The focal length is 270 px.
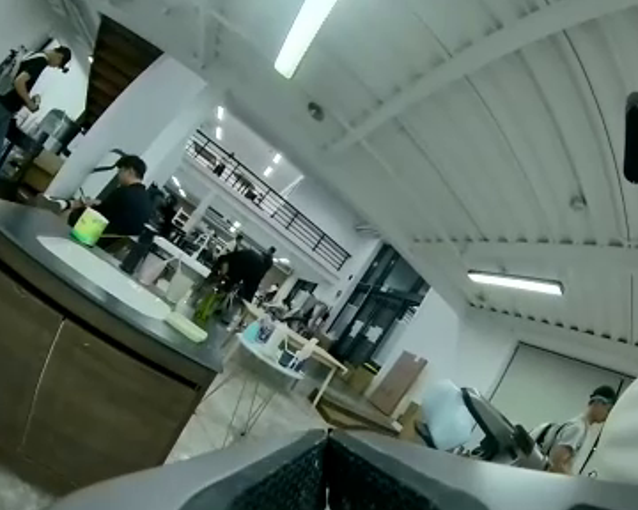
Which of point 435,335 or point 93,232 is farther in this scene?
point 435,335

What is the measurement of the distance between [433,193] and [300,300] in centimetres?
307.6

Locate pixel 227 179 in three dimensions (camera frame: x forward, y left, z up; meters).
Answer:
(4.755, 1.651, 1.401)

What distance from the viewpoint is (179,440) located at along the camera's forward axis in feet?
3.891

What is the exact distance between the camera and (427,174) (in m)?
2.637

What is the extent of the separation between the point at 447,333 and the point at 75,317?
5.022 metres

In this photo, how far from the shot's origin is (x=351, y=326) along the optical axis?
4.905 m

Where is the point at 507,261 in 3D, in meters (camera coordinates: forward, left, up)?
(2.797, -2.233, -0.013)

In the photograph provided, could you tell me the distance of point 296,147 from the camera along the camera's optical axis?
3.263 meters

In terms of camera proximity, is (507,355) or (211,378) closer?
(211,378)

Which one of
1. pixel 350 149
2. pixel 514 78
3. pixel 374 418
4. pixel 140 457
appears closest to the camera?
pixel 140 457

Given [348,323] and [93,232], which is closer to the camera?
[93,232]

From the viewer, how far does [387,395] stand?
430.6 centimetres

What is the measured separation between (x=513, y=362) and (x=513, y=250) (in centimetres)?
209.5

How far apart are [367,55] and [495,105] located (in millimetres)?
1014

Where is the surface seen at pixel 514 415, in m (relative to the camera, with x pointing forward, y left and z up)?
(2.826, -2.795, -2.171)

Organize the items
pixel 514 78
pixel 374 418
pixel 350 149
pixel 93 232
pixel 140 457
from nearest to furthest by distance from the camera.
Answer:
pixel 140 457, pixel 93 232, pixel 514 78, pixel 350 149, pixel 374 418

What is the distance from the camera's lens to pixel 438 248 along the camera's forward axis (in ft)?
11.683

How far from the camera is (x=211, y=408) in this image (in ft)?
5.768

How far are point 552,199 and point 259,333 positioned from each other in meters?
2.474

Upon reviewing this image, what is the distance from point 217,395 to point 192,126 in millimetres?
2835

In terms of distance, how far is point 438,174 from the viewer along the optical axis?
8.323ft

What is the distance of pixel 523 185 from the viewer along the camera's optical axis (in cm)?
190.6
